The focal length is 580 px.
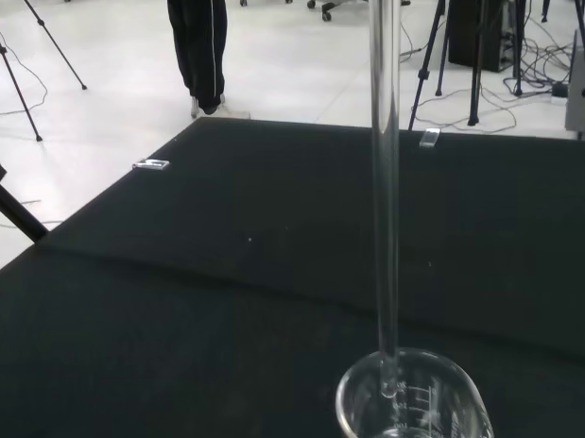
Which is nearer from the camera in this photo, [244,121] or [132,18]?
[244,121]

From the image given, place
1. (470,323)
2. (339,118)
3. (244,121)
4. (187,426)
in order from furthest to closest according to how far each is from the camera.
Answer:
(339,118)
(244,121)
(470,323)
(187,426)

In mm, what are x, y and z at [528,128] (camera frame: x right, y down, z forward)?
(929, -356, 2280)

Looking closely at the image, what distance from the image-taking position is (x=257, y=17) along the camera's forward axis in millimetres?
4089

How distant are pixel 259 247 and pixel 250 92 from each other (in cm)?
241.4

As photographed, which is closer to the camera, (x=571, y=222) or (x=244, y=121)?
(x=571, y=222)

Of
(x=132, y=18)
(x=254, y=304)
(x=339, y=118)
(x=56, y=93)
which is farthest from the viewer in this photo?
(x=132, y=18)

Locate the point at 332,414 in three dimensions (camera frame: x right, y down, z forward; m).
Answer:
(0.027, 0.132, 0.391)

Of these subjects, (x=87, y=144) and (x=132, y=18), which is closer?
(x=87, y=144)

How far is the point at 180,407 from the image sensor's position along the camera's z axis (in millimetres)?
412

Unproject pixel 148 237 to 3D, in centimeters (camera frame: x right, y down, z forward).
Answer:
(-14.9, 1.9, 60.2)

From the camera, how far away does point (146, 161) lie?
754 millimetres

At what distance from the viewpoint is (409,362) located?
29.7 centimetres

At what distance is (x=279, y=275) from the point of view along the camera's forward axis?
523 mm

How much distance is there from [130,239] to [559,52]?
285.2cm

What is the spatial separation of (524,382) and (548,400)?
0.75 inches

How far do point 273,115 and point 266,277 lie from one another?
2.150 m

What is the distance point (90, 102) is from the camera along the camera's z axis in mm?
3143

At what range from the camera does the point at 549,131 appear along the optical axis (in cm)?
224.4

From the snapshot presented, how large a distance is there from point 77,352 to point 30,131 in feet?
8.885

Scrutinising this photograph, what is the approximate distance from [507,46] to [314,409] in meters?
2.712

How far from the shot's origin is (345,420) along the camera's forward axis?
0.268m

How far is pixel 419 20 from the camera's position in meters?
3.501
